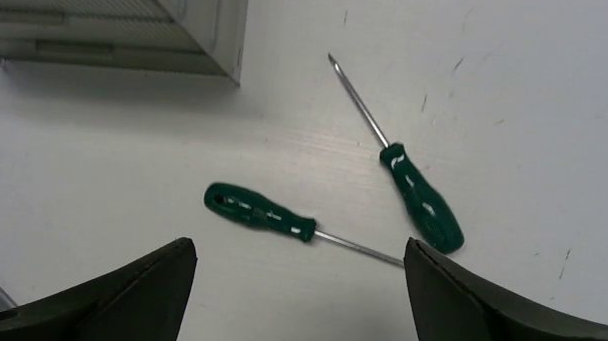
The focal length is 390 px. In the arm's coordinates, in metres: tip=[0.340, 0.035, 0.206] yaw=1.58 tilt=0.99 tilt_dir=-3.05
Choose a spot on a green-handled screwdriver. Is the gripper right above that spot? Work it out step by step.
Green-handled screwdriver: at (432, 216)
Spot straight below the gripper: (337, 246)
Gap right in the image ≈ 0.074 m
Gap up in the image ≈ 0.023 m
Image right, in the arm's axes = (cos(yaw), sin(yaw)) = (cos(1.58), sin(1.58)) = (-0.009, 1.000)
Image up, in the arm's axes = (-sin(yaw), cos(yaw)) = (-1.000, -0.009)
Move = gap right × image right + gap up × image up = 0.074 × (-0.009, 1.000) + 0.023 × (-1.000, -0.009) = (-0.024, 0.074) m
Target = tip + move = (0.340, 0.035) + (-0.024, 0.074) = (0.316, 0.109) m
Length of the move = √((-0.024)² + 0.074²) = 0.078 m
Lined up (within 0.02 m)? 0.078 ≥ 0.02, so no
